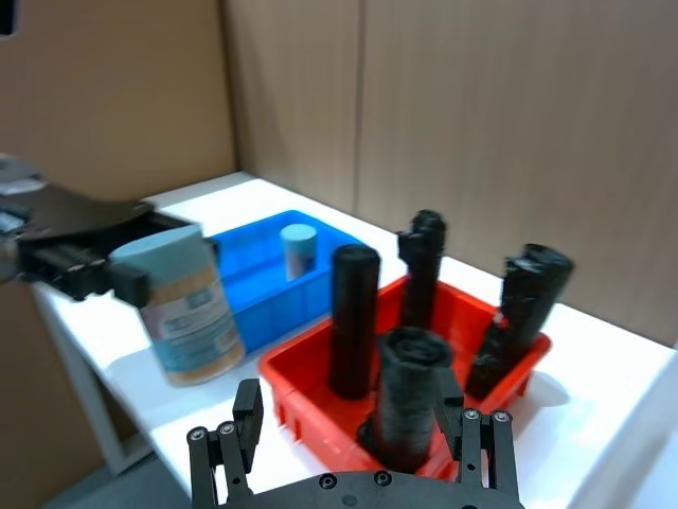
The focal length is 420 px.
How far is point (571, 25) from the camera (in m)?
0.464
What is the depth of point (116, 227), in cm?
24.2
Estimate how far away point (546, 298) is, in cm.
36.6
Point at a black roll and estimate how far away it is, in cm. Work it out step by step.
Position in the image: (356, 262)
Edge pixels: (332, 320), (374, 322)
Span in the image = sqrt((374 - 332)**2 + (322 - 320)**2) = 42 px
Real span ~ 3.9 cm
Depth = focal length * real span / span in the image = 420 * 3.9 / 42 = 39.0 cm
